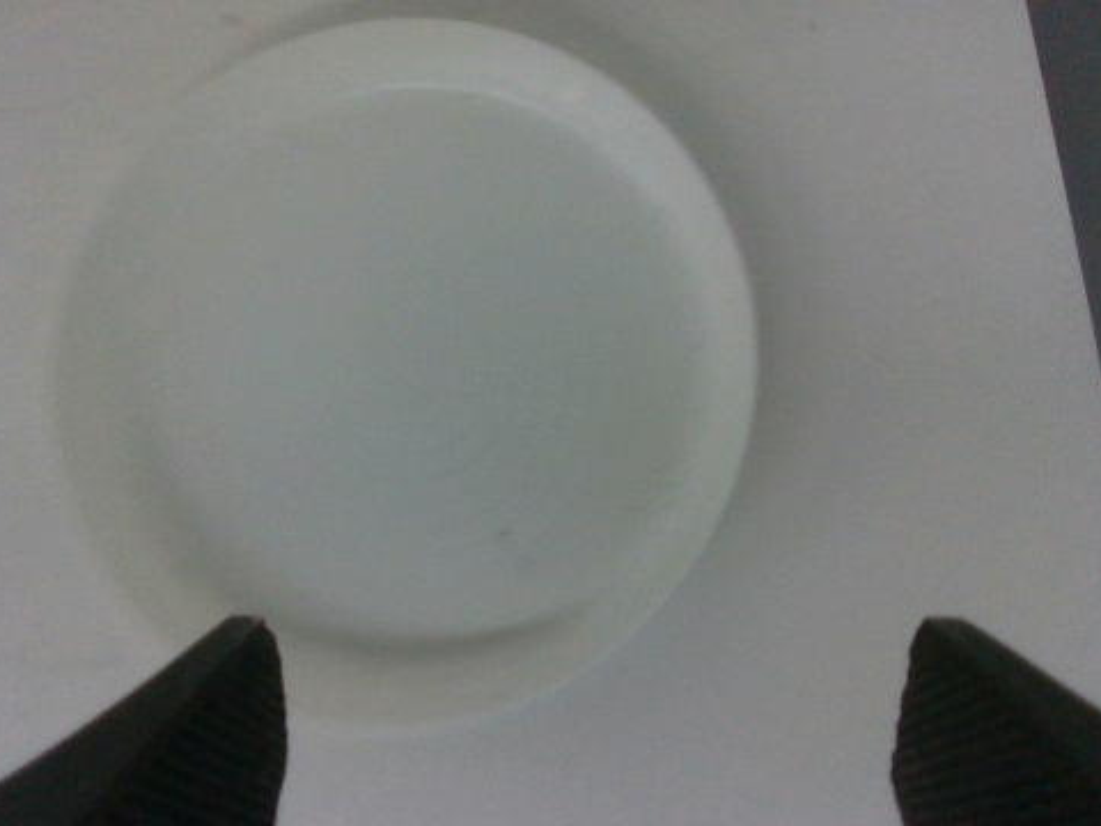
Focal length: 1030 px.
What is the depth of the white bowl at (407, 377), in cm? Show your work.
Actual size ≈ 18.6 cm
Edge pixels: (118, 193), (701, 550)
Size in pixels = sqrt((701 - 118)^2 + (550 - 193)^2) = 684 px
Depth = focal length * actual size / size in pixels = 1030 * 18.6 / 684 = 28.0 cm
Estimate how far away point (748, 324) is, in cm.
27.1
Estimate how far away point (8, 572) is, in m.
0.287
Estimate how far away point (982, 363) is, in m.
0.283
